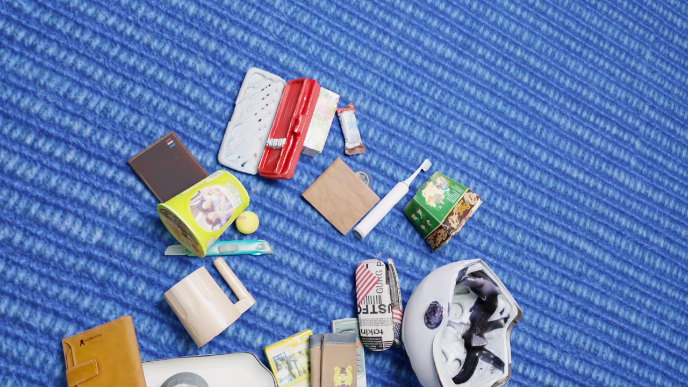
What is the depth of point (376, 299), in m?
0.872
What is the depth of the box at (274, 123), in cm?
91.3
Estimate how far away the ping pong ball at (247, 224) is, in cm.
87.4
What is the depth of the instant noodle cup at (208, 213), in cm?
83.0
